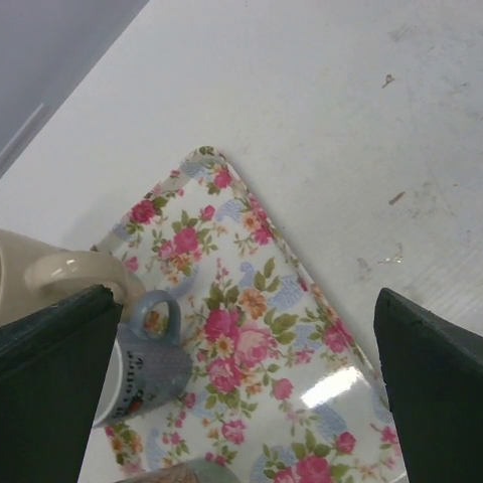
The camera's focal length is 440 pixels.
What's the straight-line gap from fingertip to the floral tray at (281, 413)?
1. 18.6 centimetres 2. 12.3 centimetres
-> 1
